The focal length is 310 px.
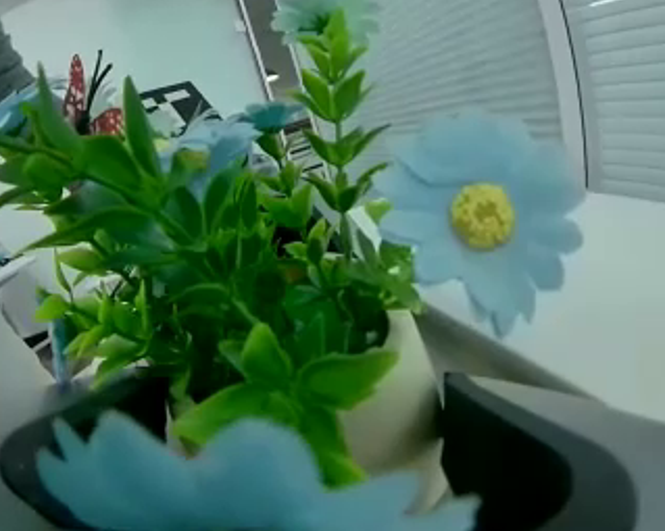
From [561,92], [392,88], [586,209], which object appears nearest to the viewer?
[586,209]

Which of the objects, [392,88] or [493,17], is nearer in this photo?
[493,17]

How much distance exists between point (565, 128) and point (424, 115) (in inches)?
14.49

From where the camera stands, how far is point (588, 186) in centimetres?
41.8

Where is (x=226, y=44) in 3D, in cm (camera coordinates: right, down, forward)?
(-74.1, -156.7, 183.5)

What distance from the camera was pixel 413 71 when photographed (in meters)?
0.655

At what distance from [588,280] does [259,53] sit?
2402mm

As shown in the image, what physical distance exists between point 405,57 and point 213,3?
198.9 cm

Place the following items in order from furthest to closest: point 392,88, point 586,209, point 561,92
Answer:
point 392,88 → point 561,92 → point 586,209

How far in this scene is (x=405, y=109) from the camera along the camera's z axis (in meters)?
0.754

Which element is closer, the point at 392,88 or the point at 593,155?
the point at 593,155

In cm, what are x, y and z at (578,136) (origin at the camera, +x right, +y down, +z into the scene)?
(37.2, -17.9, 38.6)

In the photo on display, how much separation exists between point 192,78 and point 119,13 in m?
0.757

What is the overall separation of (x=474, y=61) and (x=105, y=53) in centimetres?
241.1

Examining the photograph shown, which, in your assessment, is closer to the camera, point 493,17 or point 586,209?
point 586,209

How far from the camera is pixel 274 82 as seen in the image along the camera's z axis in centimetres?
202.1

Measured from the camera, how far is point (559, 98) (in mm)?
383

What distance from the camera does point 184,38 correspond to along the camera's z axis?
172.3cm

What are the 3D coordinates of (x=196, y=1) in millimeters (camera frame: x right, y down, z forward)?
(-940, -1867, 1647)

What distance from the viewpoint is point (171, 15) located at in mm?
1633

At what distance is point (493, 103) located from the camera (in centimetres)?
51.5

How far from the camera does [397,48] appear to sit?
0.661 metres

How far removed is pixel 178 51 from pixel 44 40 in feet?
3.453
